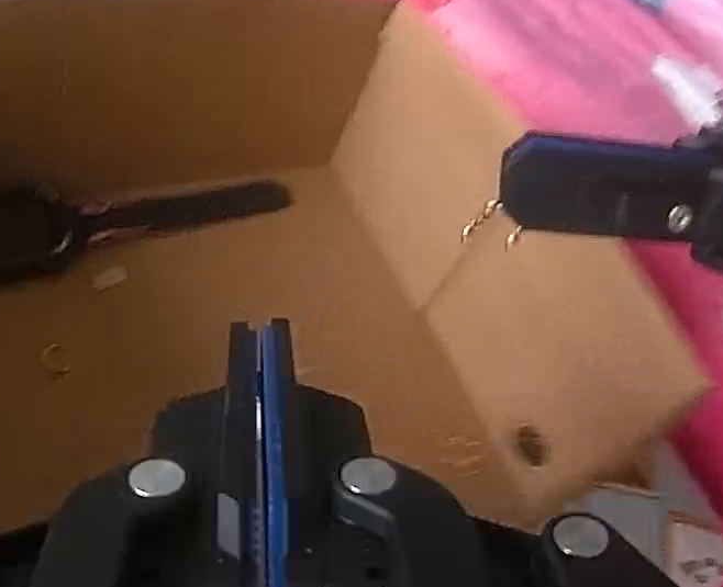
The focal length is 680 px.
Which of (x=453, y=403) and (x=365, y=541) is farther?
(x=453, y=403)

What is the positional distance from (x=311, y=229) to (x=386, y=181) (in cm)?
4.5

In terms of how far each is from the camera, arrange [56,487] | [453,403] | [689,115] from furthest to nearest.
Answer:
[689,115] → [453,403] → [56,487]

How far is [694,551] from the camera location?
1.026 ft

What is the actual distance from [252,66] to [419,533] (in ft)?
0.827

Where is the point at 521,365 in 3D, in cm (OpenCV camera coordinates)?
(6.7, 3.1, 27.9)

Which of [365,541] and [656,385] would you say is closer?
[365,541]

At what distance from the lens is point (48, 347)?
0.822 feet

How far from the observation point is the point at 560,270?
0.835 feet

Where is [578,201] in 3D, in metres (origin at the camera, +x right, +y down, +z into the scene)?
(0.048, -0.019, 0.142)

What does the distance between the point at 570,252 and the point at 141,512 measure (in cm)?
20.7

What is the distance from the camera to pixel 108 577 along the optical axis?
0.065 meters

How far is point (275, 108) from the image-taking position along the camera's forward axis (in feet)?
1.029

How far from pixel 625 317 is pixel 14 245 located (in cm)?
24.3

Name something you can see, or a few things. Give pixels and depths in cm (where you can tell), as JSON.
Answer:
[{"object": "cardboard box", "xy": [47, 60], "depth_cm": 23.0}, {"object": "thin gold chain", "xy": [490, 216]}]

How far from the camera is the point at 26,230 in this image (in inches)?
10.30

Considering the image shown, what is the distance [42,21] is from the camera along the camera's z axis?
21.5 cm

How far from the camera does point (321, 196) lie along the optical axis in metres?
0.357
